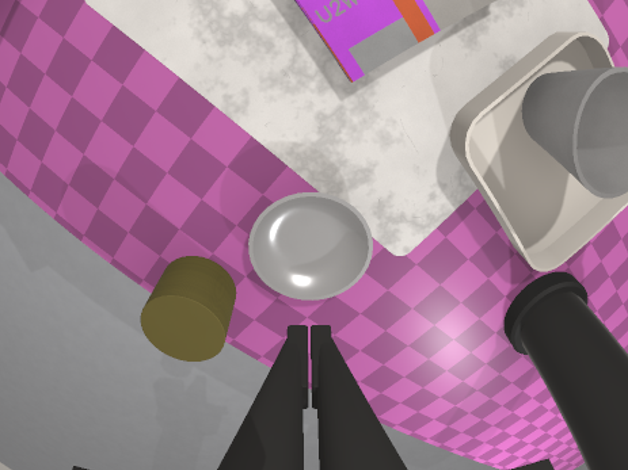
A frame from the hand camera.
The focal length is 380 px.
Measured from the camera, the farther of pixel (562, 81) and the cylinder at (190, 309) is the cylinder at (190, 309).
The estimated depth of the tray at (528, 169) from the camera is 25 cm.
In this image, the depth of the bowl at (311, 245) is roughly 27 cm.
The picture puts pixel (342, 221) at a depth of 26 cm.
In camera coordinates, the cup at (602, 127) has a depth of 20 cm.
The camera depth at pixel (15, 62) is 20 cm.
